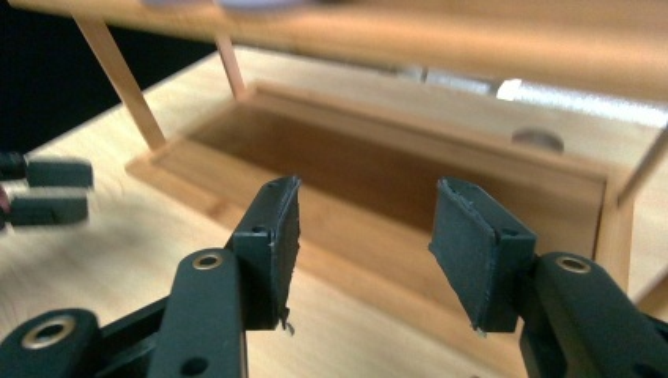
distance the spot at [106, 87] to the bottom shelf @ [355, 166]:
67.9 cm
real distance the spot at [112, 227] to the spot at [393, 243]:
27.1 cm
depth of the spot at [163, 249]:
30.6 cm
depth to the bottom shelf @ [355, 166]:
35.5 cm
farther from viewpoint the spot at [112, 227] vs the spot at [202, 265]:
The spot at [112, 227]
